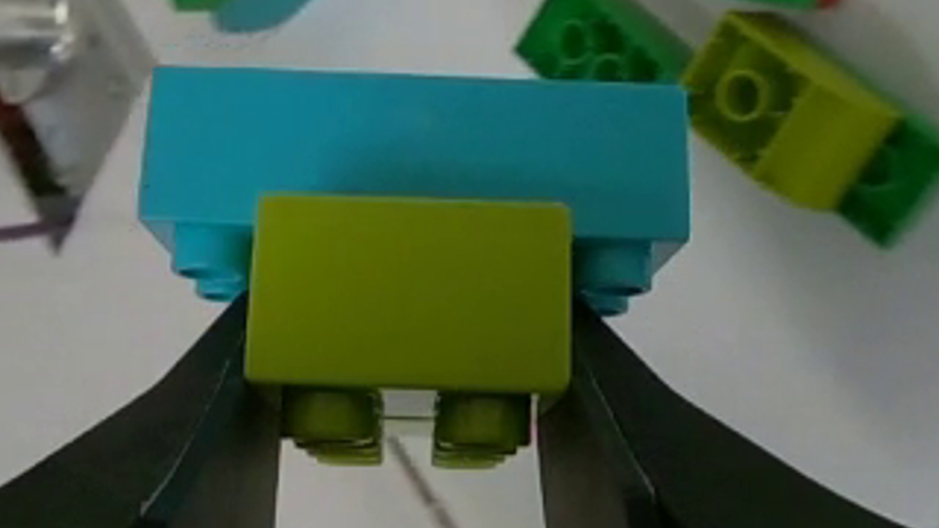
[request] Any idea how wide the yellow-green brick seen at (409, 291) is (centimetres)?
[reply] My estimate is 1.9 cm.
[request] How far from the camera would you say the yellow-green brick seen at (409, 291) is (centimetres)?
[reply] The depth is 11.5 cm.
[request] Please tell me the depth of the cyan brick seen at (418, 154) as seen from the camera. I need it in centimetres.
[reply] 13.4 cm.
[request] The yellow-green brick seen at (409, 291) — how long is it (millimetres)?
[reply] Probably 32 mm.
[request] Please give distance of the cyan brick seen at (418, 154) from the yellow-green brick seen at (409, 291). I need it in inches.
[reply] That's roughly 0.9 in.
